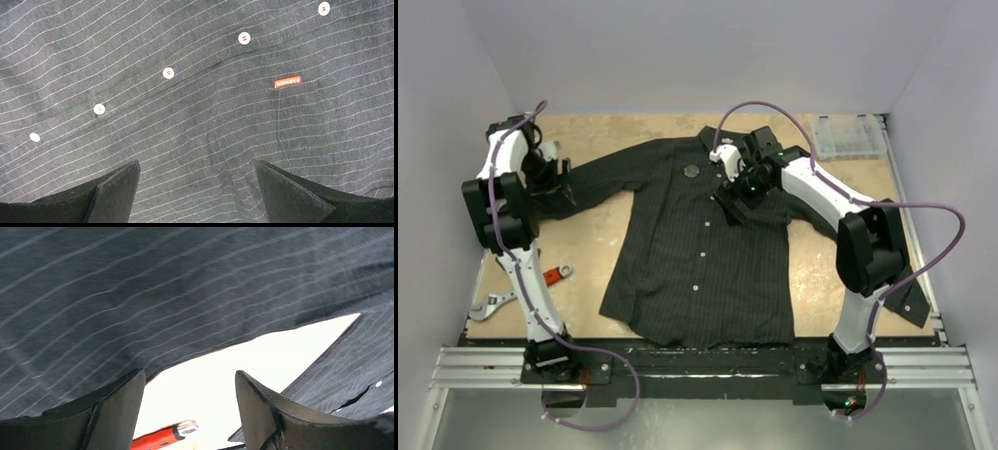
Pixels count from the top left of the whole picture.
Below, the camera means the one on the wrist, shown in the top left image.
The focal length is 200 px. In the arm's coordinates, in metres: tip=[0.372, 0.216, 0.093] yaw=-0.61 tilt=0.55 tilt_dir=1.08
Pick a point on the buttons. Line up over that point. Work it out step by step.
Buttons: at (168, 73)
Going straight down, the gripper lands at: (202, 134)
Gap right in the picture: about -0.036 m
Gap up in the picture: about 0.065 m
Picture right, in the arm's axes = (cos(yaw), sin(yaw)) = (cos(-0.61), sin(-0.61)) = (0.820, -0.573)
Picture up, in the arm's axes = (-sin(yaw), cos(yaw)) = (0.573, 0.820)
Move = gap right * picture right + gap up * picture up = -0.036 * (0.820, -0.573) + 0.065 * (0.573, 0.820) = (0.008, 0.074) m
Goal = tip + move = (0.372, 0.216) + (0.008, 0.074) = (0.380, 0.290) m
Distance to move = sqrt(0.008^2 + 0.074^2) = 0.074 m
Lined up before moving (within 0.02 m)? 0.074 >= 0.02, so no
